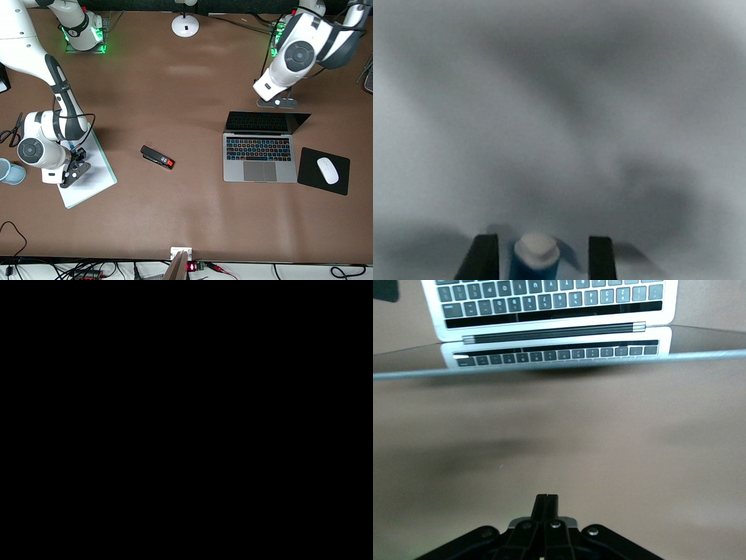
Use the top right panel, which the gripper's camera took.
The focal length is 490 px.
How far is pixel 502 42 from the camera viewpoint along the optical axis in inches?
5.88

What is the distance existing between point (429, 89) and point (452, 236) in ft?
0.170

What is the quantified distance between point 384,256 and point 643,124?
10.1 centimetres

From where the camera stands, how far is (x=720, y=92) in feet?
0.491

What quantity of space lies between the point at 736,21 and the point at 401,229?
130 millimetres

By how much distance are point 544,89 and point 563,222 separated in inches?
1.82

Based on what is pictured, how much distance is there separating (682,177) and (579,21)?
6.1 centimetres

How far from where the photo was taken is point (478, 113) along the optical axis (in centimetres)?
15.8

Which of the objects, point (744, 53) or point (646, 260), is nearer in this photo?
point (744, 53)

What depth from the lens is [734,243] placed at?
0.550 feet

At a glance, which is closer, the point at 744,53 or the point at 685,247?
the point at 744,53

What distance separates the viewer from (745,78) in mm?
148

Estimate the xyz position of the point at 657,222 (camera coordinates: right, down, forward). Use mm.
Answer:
(33, 27, 167)

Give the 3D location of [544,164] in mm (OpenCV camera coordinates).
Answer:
(-5, 8, 162)

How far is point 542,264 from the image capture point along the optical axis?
0.539 feet

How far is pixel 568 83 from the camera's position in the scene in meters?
0.152

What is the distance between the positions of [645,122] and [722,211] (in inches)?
1.60

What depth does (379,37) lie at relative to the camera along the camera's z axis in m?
0.152

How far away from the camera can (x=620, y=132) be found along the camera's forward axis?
15.7 cm

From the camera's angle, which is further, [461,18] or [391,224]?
[391,224]

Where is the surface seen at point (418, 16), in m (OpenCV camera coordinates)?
(-0.043, -0.037, 0.148)
